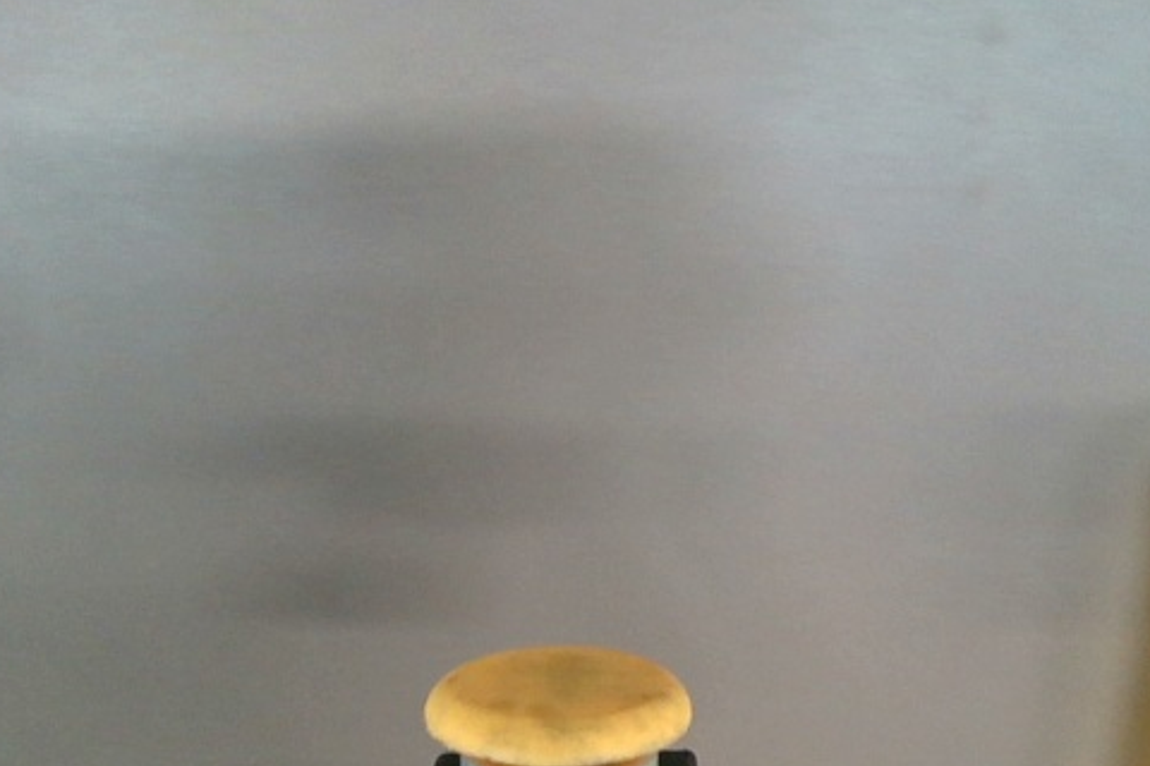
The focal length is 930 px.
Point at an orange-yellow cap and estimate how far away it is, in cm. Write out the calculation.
Location: (559, 709)
Endpoints: (425, 712), (691, 712)
Size in pixels = 691 - 425 = 266 px
True size ≈ 3.9 cm
Depth = focal length × true size / size in pixels = 930 × 3.9 / 266 = 13.6 cm
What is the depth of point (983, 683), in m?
0.360
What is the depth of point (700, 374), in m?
0.326
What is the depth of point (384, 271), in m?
0.320
